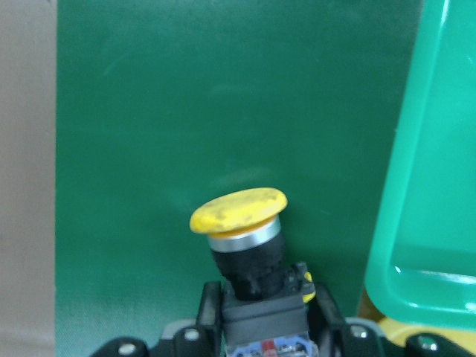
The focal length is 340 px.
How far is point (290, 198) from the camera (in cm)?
15.5
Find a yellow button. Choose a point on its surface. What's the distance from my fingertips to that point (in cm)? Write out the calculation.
Where the fingertips would meet: at (265, 305), depth ~ 16.0 cm
Yellow button: at (236, 211), depth ~ 13.7 cm
Ahead = object depth - fingertip depth = 13.7 - 16.0 = -2.3 cm
Right of the fingertips ~ -1.3 cm
Down from the fingertips ~ -4.6 cm
Total distance = sqrt(ahead**2 + right**2 + down**2) = sqrt((-2.3)**2 + (-1.3)**2 + (-4.6)**2) = 5.3 cm
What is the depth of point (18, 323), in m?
0.252
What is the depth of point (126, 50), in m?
0.141
